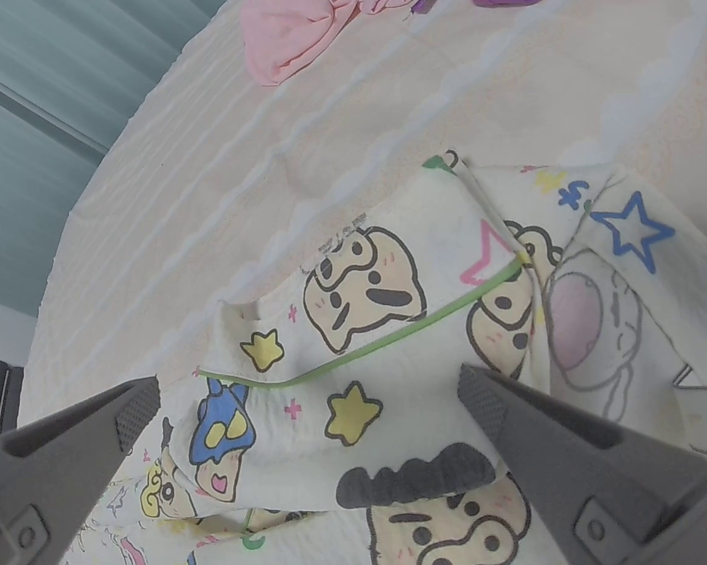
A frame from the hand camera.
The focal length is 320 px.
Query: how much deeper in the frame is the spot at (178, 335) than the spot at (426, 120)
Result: About 57mm.
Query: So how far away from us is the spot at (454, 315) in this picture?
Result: About 101mm.
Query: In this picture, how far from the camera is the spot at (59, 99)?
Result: About 850mm.
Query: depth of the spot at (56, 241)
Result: About 1310mm.
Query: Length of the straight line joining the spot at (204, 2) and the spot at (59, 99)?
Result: About 787mm.
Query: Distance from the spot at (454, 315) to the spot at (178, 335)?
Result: About 189mm.
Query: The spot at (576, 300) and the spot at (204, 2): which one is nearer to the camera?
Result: The spot at (576, 300).
